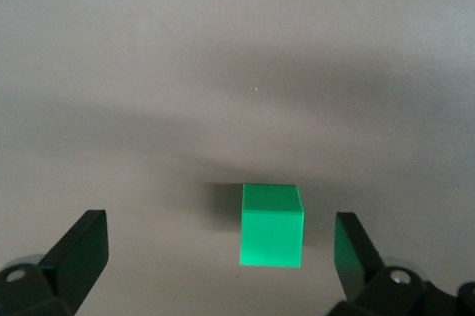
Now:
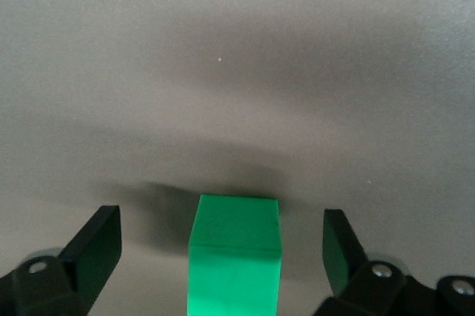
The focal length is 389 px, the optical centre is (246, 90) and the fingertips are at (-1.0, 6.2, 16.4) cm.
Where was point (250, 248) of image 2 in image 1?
[281, 213]
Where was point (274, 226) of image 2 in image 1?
[296, 201]
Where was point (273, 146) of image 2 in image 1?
[292, 145]
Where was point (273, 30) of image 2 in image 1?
[284, 57]
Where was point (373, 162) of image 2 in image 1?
[364, 157]
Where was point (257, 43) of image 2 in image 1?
[274, 67]
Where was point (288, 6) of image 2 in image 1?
[294, 39]
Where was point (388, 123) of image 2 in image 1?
[372, 128]
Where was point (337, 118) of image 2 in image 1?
[336, 125]
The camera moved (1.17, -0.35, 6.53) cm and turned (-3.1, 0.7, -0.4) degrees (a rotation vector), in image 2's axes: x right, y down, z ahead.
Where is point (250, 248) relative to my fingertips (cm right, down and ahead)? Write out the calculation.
Match in image 1: (281, 213)
Lens distortion: small
With the camera's turn undone = (281, 213) rotated by (3.1, -0.7, 0.4) degrees = (275, 190)
Disparity in y = 190 - 248 = -58 px
Pixels from centre = 190 - 90 = 100 px
Depth = (focal length · move down - pixels from centre · move ahead) / disparity = (389 · (-0.35) - 100 · 6.53) / (-58) = (-136.15 - 653) / (-58) = -789.15 / (-58) = 13.6 cm
Right of the camera = (x - centre x) · depth / focal length = (250 - 246) · 13.6 / 389 = 0.1 cm
Down from the camera = (y - centre y) · depth / focal length = (248 - 90) · 13.6 / 389 = 5.5 cm
Offset = (right, down, depth) - fingertips = (0.1, 5.5, 13.6) - (-1.0, 6.2, 16.4) = (1.1, -0.7, -2.8) cm
Between the fingers? maybe
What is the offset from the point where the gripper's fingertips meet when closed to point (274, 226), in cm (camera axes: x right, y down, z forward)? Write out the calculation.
Match in image 1: (296, 201)
Lens distortion: small
With the camera's turn undone = (296, 201) rotated by (3.1, -0.7, 0.4) degrees = (290, 179)
Disparity in y = 179 - 226 = -47 px
Pixels from centre = 179 - 90 = 89 px
Depth = (focal length · move down - pixels from centre · move ahead) / disparity = (389 · (-0.35) - 89 · 6.53) / (-47) = (-136.15 - 581.17) / (-47) = -717.32 / (-47) = 15.3 cm
Right of the camera = (x - centre x) · depth / focal length = (274 - 246) · 15.3 / 389 = 1.1 cm
Down from the camera = (y - centre y) · depth / focal length = (226 - 90) · 15.3 / 389 = 5.3 cm
Offset = (right, down, depth) - fingertips = (1.1, 5.3, 15.3) - (-1.0, 6.2, 16.4) = (2.1, -0.9, -1.1) cm
Between the fingers? maybe
